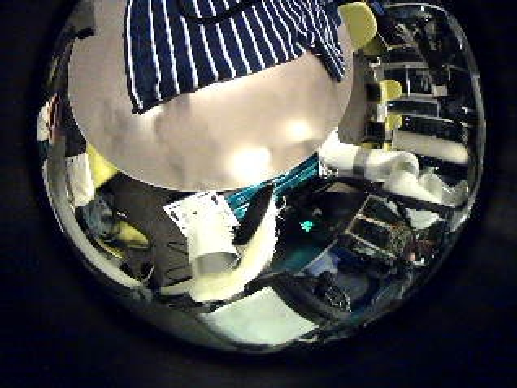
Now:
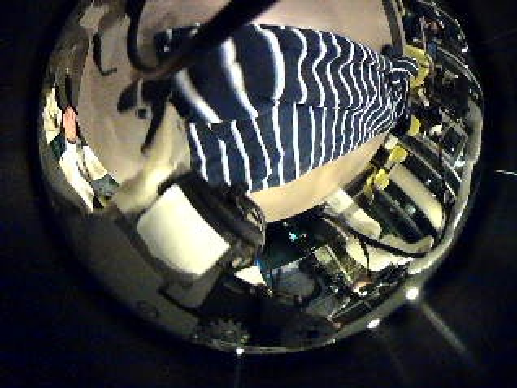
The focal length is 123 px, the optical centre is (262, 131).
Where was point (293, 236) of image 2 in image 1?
[306, 224]
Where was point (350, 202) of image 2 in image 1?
[355, 149]
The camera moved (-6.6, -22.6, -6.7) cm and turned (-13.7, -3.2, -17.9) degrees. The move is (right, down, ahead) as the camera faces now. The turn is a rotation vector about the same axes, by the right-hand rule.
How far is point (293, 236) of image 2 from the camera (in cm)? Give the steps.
In image 1: (306, 224)
Lens distortion: too large to triangulate
Estimated depth ≈ 41.9 cm
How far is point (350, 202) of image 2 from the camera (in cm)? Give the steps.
In image 1: (355, 149)
Lens distortion: too large to triangulate
Estimated depth ≈ 39.6 cm
